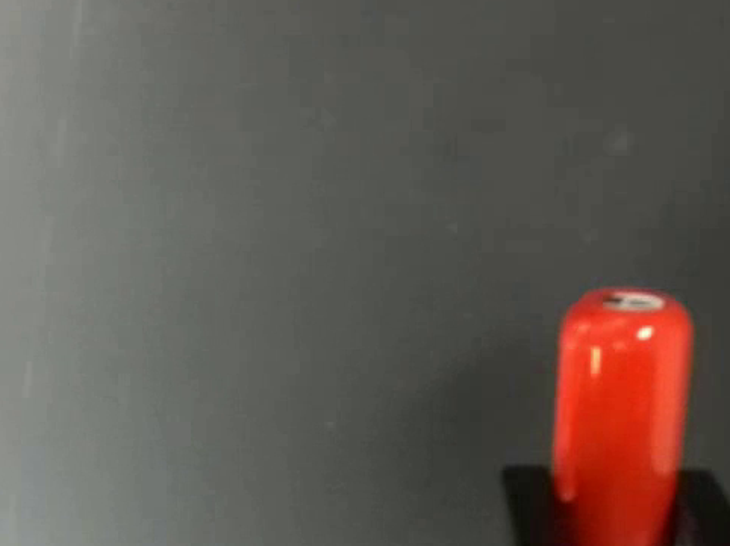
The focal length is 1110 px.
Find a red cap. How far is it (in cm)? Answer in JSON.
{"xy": [627, 324], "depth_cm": 15.7}
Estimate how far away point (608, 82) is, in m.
0.182
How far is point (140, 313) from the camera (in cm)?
18.5
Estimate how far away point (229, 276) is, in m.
0.185
